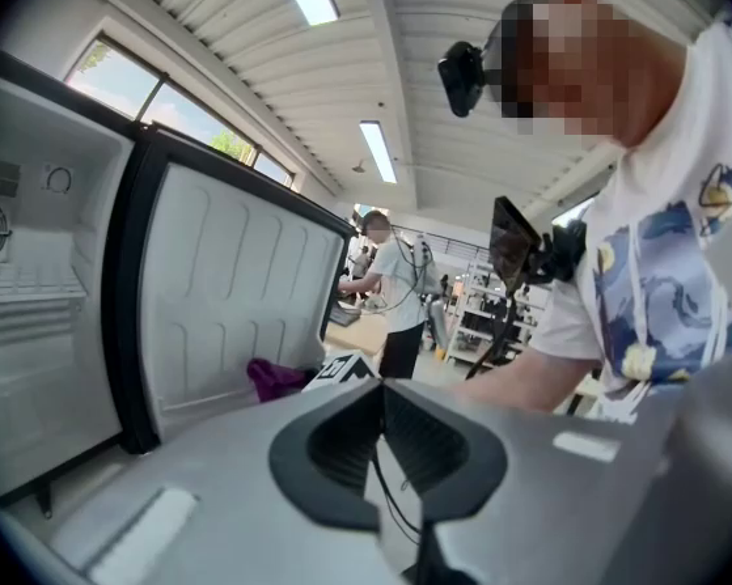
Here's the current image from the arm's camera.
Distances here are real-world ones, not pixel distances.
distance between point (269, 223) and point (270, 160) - 325 centimetres
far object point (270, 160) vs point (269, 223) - point (270, 160)
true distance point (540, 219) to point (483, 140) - 154 centimetres
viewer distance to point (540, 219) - 215 centimetres
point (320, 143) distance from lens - 241 centimetres
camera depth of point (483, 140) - 151 centimetres
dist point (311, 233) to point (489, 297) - 317 centimetres
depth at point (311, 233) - 34 centimetres
